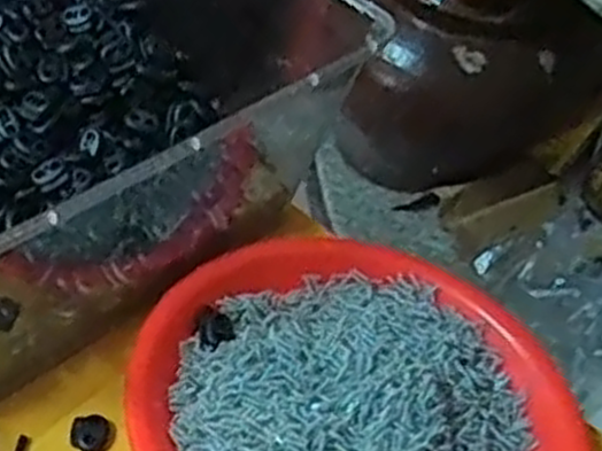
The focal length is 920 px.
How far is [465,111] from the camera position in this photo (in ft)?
4.123

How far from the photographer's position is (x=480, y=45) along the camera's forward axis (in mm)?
1162

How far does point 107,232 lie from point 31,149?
0.066m

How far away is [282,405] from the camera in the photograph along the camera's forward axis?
1.489ft

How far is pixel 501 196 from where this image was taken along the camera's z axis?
4.487 ft

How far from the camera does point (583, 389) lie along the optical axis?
1108 millimetres

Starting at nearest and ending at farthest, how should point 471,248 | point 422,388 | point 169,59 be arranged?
point 422,388 < point 169,59 < point 471,248

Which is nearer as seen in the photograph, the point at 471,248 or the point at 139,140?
the point at 139,140

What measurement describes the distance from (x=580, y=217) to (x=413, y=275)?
927mm

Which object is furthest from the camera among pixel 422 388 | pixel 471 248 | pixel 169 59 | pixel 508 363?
pixel 471 248

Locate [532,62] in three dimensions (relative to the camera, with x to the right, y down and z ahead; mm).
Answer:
(271, -193, 1199)

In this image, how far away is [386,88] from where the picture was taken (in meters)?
1.203

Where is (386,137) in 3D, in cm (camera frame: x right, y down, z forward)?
(10.9, -11.6, 129.3)

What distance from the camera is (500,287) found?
3.782ft

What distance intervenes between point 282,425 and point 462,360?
0.123 m

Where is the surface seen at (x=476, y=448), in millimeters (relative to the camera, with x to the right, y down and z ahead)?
(87, 114, 483)

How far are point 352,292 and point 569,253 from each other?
2.206 ft

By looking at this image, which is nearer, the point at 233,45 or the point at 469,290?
the point at 469,290

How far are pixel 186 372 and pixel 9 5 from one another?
26.4 cm

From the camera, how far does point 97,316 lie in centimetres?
47.5

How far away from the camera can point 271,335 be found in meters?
0.497

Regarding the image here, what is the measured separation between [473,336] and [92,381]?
21.6 cm

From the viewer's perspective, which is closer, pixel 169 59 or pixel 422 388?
pixel 422 388
